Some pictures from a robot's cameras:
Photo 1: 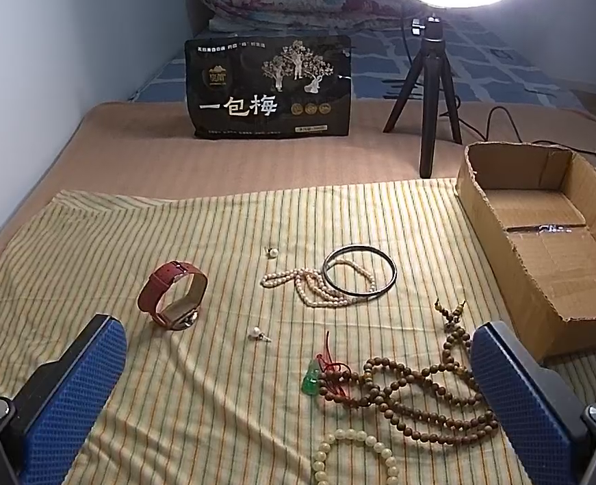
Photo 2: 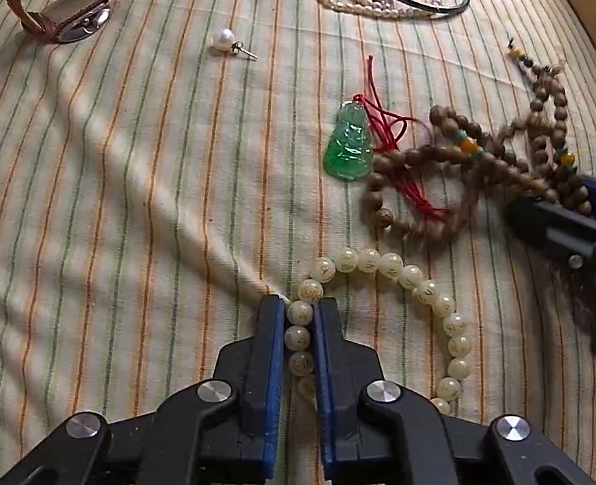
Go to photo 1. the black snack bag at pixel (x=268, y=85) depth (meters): 0.561
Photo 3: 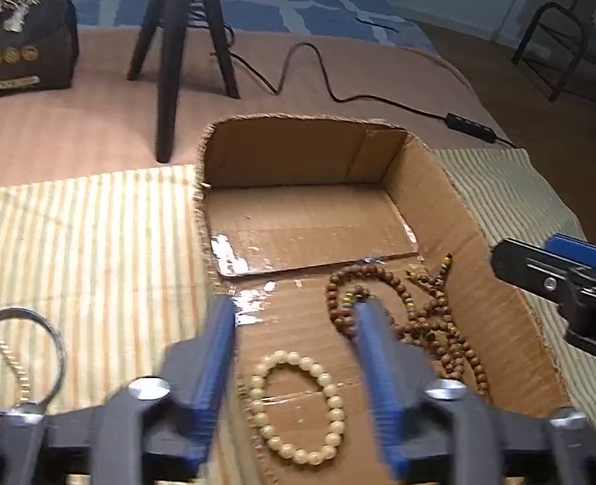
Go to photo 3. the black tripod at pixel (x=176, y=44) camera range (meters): 0.291
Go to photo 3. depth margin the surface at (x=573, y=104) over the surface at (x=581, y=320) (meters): 1.487
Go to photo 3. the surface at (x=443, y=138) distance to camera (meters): 0.448
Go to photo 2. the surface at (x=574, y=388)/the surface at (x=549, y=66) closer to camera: surface at (x=574, y=388)
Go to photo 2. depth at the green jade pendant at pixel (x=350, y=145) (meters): 0.143
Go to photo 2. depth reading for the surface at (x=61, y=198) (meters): 0.123
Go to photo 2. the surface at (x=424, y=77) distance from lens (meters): 0.161
